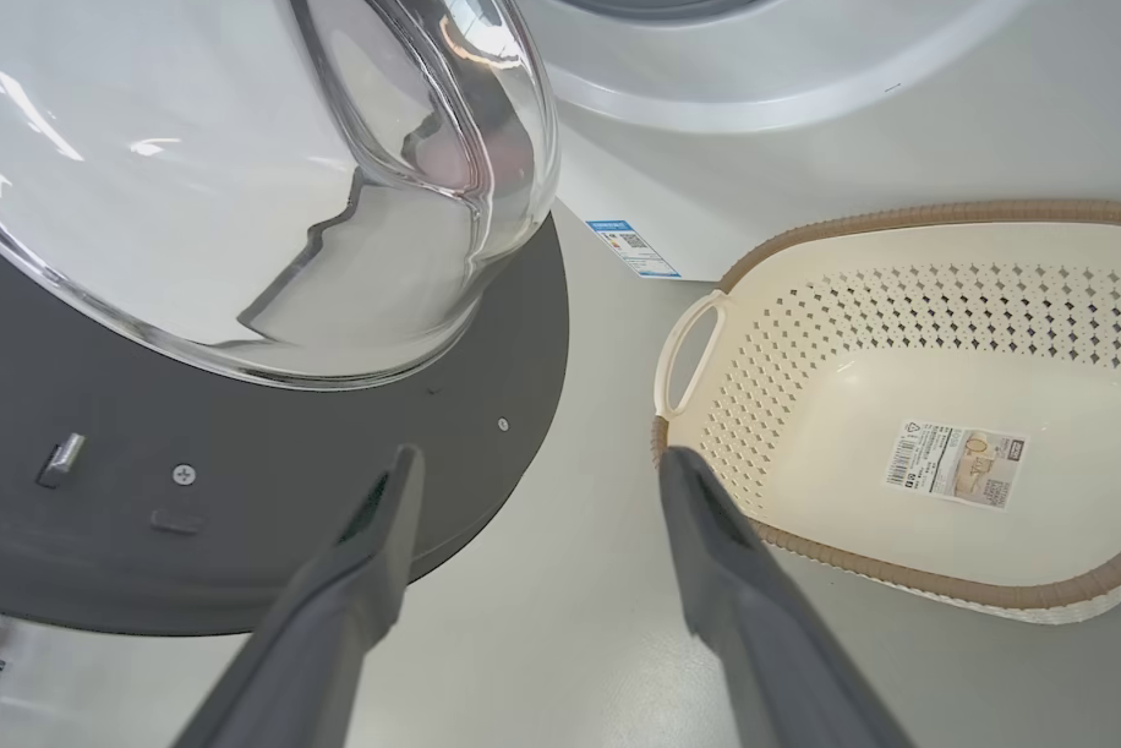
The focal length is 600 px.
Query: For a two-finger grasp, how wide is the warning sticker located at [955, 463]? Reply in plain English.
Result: The width across the warning sticker located at [955, 463] works out to 5.2cm.
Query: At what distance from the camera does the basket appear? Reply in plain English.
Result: The basket lies at roughly 43.1cm from the camera.
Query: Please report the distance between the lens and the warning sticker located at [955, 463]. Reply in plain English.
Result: The range from the camera to the warning sticker located at [955, 463] is 41.1cm.
